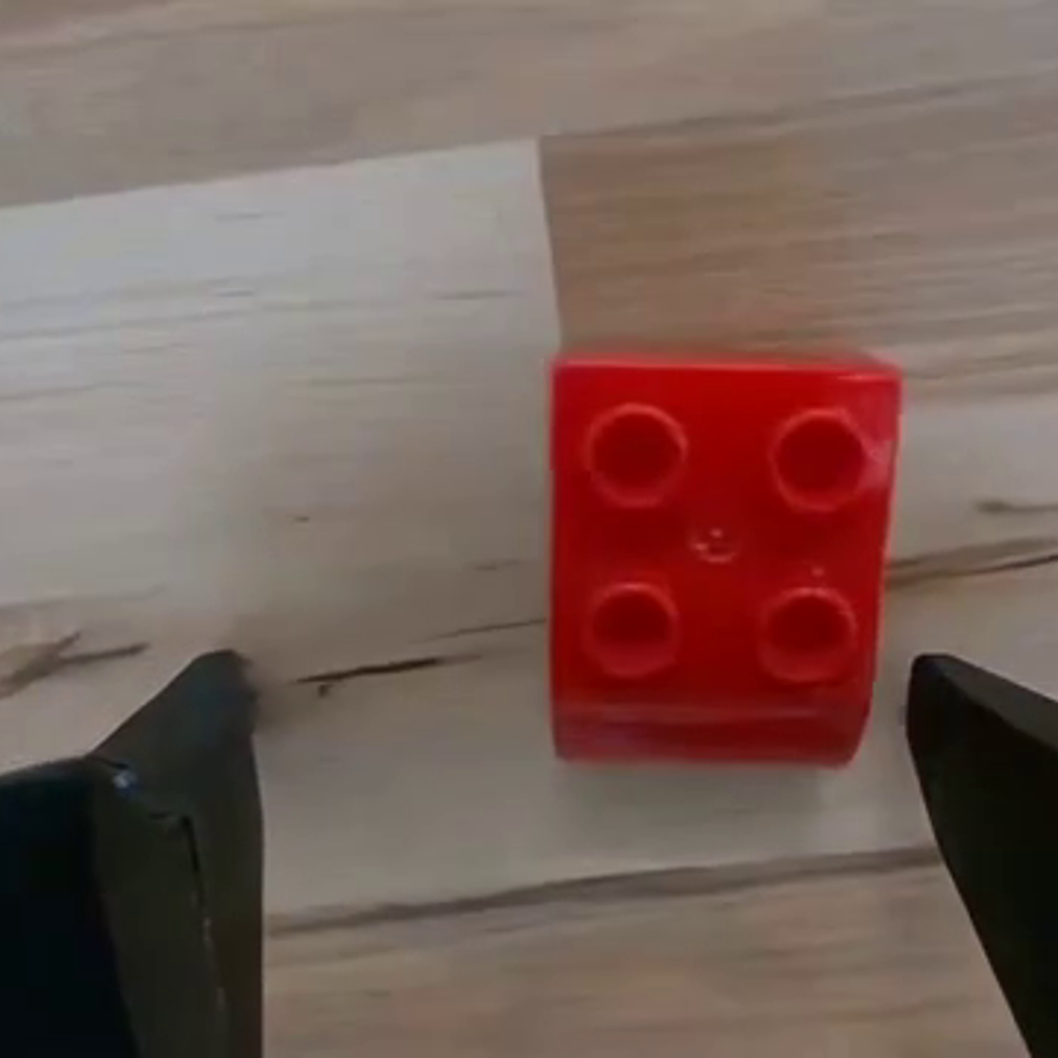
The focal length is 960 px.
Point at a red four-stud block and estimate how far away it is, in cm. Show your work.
Pixel: (715, 551)
Edges: (552, 558), (887, 562)
Apparent size = √((887 − 552)² + (562 − 558)²) = 335 px
Physical size ≈ 3.2 cm
Distance = focal length × physical size ÷ apparent size = 960 × 3.2 ÷ 335 = 9.2 cm
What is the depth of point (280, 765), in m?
0.121
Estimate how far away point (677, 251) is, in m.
0.105
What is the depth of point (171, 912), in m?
0.062
